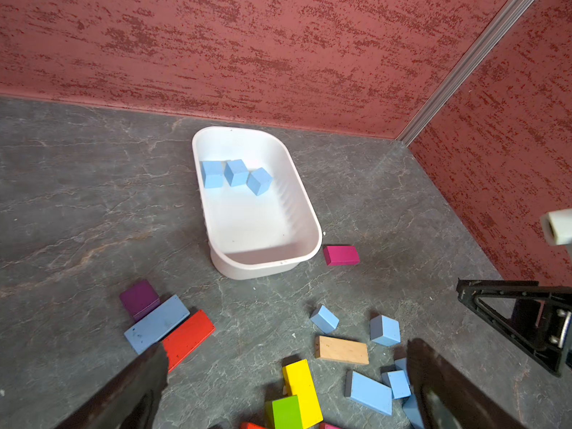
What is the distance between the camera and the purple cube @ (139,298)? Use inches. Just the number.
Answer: 10.4
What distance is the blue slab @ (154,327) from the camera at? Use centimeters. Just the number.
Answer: 26.7
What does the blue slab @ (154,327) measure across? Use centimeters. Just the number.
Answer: 3.0
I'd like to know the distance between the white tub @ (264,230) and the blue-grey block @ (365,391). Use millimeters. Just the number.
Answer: 252
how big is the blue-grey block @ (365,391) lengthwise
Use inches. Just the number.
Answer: 2.6
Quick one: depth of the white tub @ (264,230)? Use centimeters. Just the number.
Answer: 40.9
